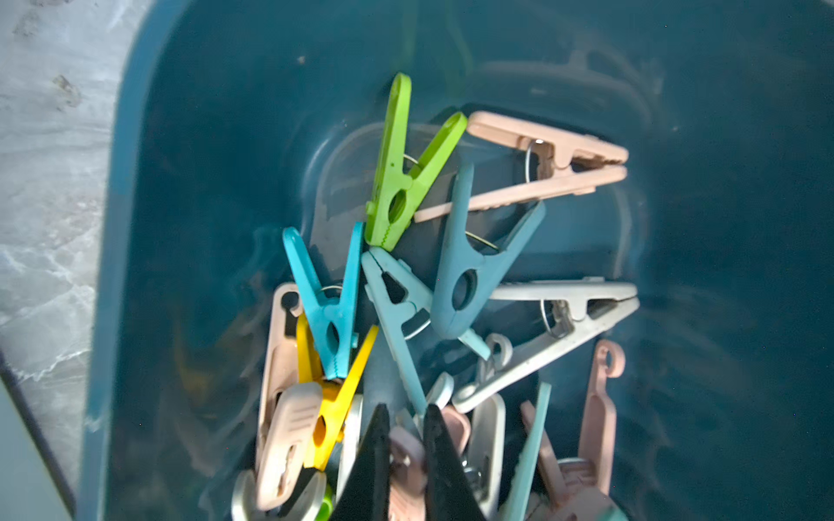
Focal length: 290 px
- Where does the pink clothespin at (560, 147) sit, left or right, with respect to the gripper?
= right
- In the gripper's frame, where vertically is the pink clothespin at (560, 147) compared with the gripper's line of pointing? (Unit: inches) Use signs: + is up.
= 2.9
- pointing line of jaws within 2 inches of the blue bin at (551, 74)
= no
